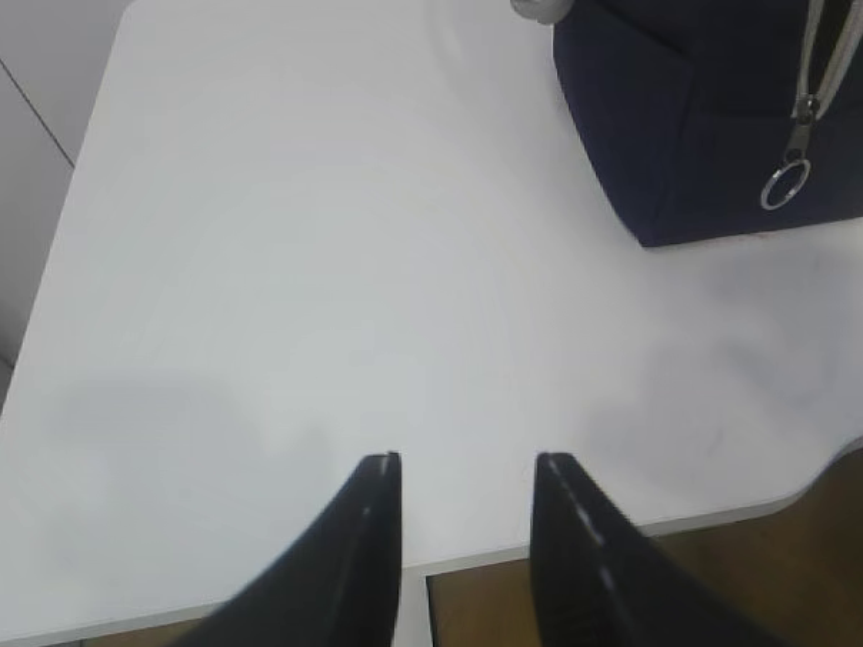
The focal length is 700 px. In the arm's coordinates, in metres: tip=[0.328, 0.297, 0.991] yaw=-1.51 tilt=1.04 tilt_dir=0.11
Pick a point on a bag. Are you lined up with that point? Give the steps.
Bag: pixel (730, 117)
Spot straight below the gripper: below the picture
Error right in the picture ≈ 0.119 m
Error up in the picture ≈ 0.236 m
Picture right, in the arm's axes = (cos(yaw), sin(yaw)) = (cos(-1.51), sin(-1.51)) = (0.061, -0.998)
Picture up, in the arm's axes = (-sin(yaw), cos(yaw)) = (0.998, 0.061)
Move = error right * picture right + error up * picture up = 0.119 * (0.061, -0.998) + 0.236 * (0.998, 0.061) = (0.243, -0.104) m
Target = tip + move = (0.328, 0.297) + (0.243, -0.104) = (0.571, 0.193) m
Distance to move = sqrt(0.243^2 + (-0.104)^2) = 0.264 m
Lined up (within 0.02 m)? 0.264 >= 0.02, so no
